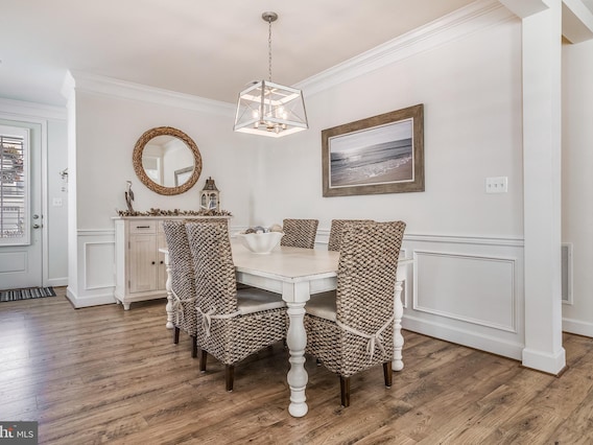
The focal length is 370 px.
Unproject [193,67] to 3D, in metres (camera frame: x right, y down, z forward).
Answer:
(-1.06, -1.59, 3.85)

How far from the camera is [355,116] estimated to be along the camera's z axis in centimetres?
375

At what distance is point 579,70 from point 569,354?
7.20ft

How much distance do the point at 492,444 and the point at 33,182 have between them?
19.3 feet

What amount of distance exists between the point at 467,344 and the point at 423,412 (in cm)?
115

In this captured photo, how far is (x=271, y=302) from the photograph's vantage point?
223cm

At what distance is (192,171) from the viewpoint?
192 inches

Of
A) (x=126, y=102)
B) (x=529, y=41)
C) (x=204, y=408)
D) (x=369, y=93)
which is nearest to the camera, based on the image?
(x=204, y=408)

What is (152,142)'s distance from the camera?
455cm

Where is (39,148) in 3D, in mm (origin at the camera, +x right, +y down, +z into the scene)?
(-3550, -1016, 5191)

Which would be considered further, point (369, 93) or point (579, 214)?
point (369, 93)

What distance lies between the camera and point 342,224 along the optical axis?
306 cm

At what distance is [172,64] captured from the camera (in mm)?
3767

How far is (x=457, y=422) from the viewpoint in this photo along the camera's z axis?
1775 millimetres

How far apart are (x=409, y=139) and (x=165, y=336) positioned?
2.66 meters

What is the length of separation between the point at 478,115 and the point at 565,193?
1.05 metres

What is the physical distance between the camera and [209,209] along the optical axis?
4.90 metres

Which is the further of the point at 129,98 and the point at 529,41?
the point at 129,98

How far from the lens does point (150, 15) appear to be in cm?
284

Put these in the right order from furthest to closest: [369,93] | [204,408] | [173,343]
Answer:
[369,93]
[173,343]
[204,408]

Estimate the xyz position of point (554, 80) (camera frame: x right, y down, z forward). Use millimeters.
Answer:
(1616, -884, 2324)

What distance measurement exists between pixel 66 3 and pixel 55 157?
3195mm

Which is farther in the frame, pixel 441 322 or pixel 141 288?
pixel 141 288
